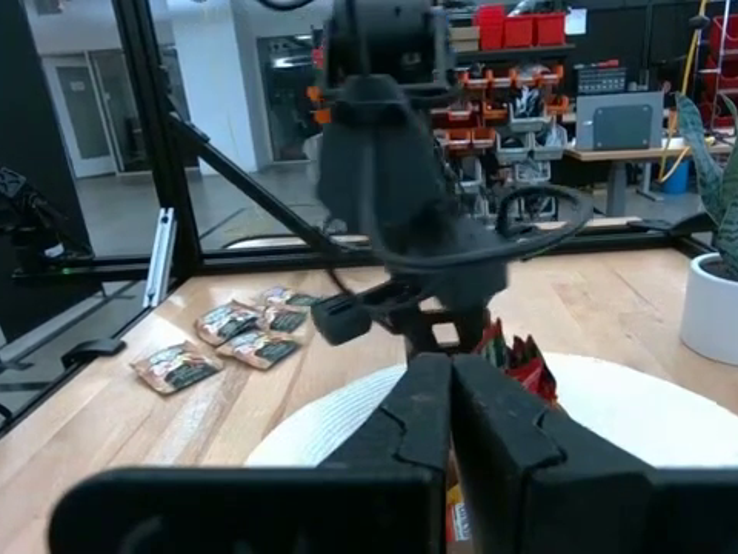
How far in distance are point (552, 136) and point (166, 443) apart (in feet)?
6.582

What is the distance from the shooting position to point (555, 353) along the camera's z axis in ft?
1.505

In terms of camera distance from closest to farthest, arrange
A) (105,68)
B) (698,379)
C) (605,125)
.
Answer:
1. (698,379)
2. (605,125)
3. (105,68)

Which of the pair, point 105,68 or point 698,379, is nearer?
point 698,379

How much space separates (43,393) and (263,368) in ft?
0.675

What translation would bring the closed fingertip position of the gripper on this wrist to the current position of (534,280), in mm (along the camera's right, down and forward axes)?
(194, -14, 517)

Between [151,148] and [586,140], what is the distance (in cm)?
170.8

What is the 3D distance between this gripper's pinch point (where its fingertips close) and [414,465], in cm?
5.2

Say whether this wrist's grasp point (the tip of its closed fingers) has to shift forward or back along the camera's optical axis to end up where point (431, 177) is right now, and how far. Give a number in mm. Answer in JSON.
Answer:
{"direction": "forward", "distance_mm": 153}

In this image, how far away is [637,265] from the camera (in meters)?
0.638

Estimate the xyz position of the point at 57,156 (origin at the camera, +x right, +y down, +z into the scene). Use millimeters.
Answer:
(-1668, -648, 2765)

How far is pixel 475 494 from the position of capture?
0.271 ft

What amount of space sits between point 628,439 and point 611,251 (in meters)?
0.420

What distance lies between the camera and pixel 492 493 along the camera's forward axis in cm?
7.3

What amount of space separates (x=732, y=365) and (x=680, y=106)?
245mm

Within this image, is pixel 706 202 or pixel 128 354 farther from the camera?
pixel 128 354

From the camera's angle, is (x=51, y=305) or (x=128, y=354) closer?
(x=128, y=354)

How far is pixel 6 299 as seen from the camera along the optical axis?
8.021 ft

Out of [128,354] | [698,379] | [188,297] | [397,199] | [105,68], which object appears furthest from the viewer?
[105,68]

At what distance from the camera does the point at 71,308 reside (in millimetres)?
2880

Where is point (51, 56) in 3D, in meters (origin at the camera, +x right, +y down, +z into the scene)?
(-2.568, -1.790, 4.175)

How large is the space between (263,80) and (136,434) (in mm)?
4619

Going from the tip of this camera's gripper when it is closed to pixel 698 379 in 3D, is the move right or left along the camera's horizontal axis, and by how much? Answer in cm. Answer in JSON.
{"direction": "right", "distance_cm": 25.7}

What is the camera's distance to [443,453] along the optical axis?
6.2cm

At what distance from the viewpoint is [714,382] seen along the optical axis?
391 millimetres

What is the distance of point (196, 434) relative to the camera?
40.0 centimetres

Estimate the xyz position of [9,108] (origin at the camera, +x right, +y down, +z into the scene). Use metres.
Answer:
(-1.716, -0.807, 2.477)
